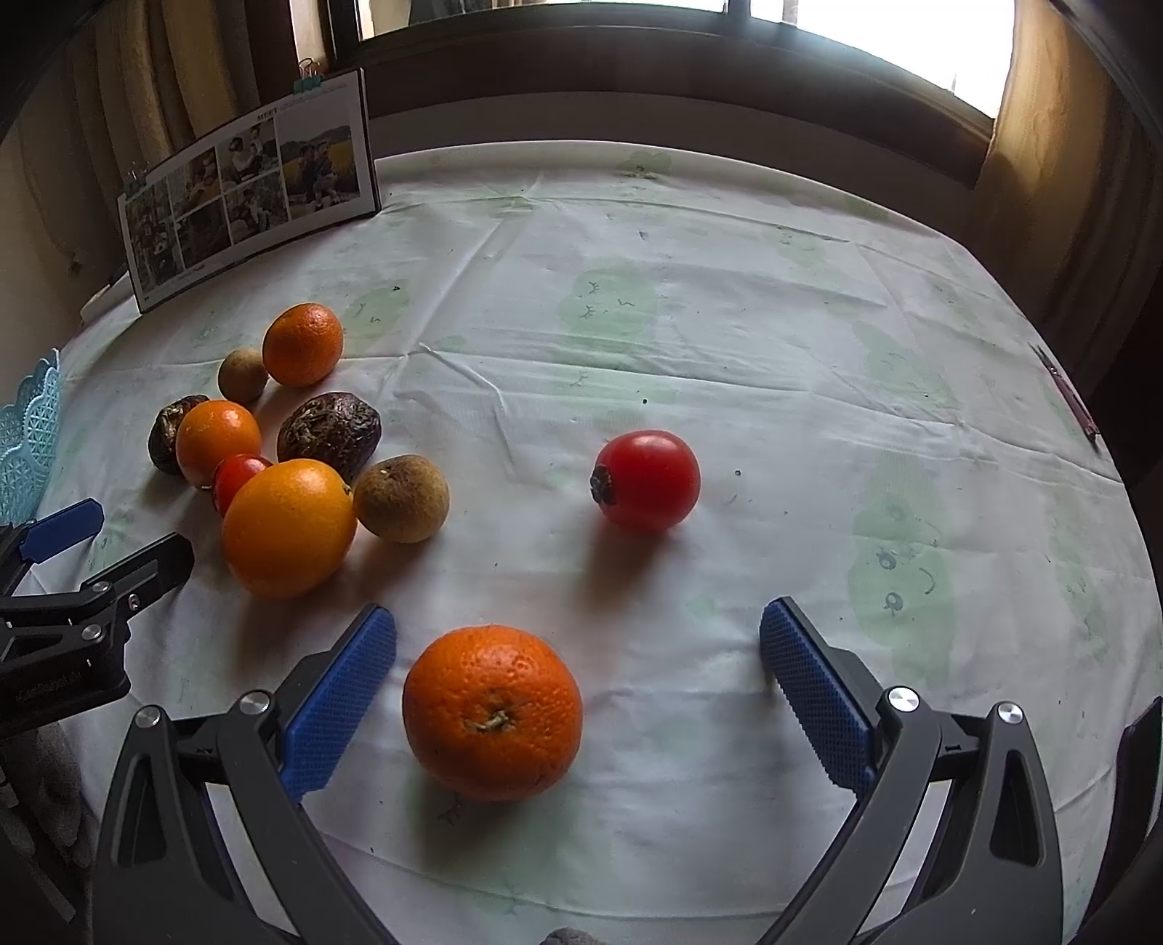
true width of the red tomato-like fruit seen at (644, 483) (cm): 2.8
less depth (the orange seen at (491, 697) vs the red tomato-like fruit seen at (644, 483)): orange
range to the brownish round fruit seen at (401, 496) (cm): 11.3
